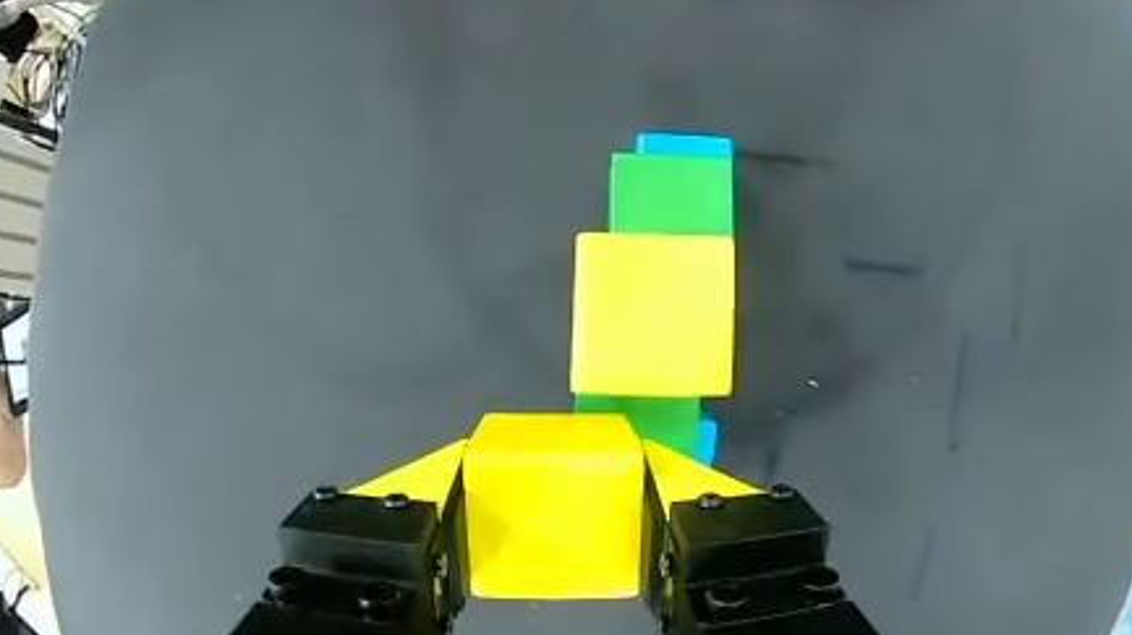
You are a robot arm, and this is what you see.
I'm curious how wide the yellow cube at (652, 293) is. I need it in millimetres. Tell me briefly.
Just about 30 millimetres.
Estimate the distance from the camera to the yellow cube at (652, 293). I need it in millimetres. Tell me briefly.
The camera is 101 millimetres from the yellow cube at (652, 293).
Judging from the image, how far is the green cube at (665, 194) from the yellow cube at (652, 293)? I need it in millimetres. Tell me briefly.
Looks like 40 millimetres.
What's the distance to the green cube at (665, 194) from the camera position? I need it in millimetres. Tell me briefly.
The camera is 134 millimetres from the green cube at (665, 194).
